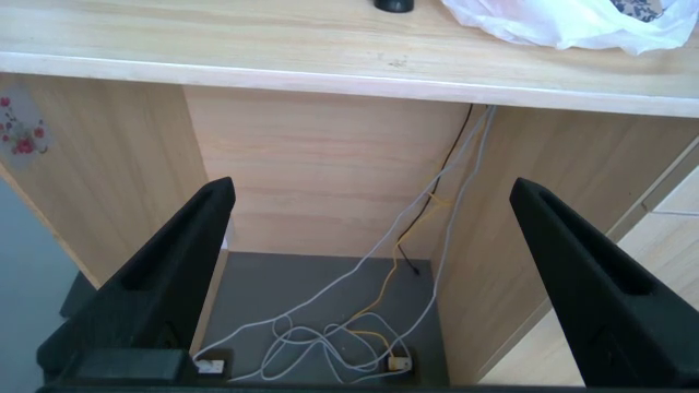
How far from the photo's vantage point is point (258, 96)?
2.823ft

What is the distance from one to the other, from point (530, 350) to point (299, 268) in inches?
29.28

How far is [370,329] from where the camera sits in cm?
113.6

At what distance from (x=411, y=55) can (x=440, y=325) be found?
1010mm

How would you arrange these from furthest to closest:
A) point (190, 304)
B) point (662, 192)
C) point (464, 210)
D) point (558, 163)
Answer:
point (464, 210)
point (558, 163)
point (662, 192)
point (190, 304)

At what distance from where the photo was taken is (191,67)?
289 mm

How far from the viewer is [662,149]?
1.376 ft

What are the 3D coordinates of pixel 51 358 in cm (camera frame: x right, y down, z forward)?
(-5.4, 2.8, 6.7)

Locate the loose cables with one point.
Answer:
[362,338]

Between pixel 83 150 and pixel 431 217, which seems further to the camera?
pixel 431 217

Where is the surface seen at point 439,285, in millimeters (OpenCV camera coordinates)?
(307, 267, 1182)

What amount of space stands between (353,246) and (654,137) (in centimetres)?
93.5

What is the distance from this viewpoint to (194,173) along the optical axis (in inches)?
37.29

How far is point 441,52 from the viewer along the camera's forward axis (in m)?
0.344

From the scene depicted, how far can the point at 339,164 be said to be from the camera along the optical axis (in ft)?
3.299

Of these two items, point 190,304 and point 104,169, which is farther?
point 104,169

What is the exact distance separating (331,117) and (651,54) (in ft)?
2.092

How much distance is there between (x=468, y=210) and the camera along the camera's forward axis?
977 mm
